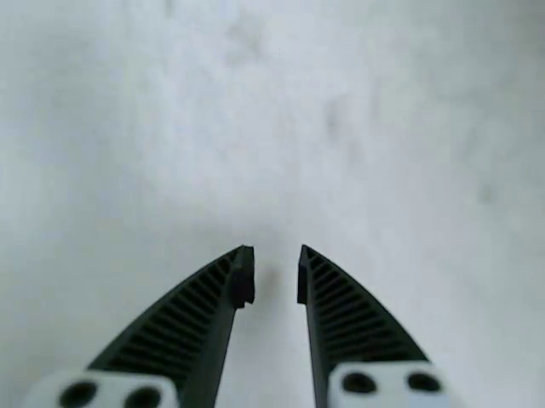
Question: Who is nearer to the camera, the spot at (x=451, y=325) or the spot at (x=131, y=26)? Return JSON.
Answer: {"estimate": "spot at (x=451, y=325)"}

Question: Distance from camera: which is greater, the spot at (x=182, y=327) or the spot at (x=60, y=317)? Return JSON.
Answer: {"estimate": "spot at (x=60, y=317)"}

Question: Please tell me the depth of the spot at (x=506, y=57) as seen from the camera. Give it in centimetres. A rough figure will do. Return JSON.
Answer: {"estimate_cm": 14}

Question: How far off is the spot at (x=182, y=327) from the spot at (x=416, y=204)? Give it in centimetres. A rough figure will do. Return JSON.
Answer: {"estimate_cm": 10}

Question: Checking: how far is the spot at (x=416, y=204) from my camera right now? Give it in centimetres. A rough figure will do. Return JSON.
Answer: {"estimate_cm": 15}

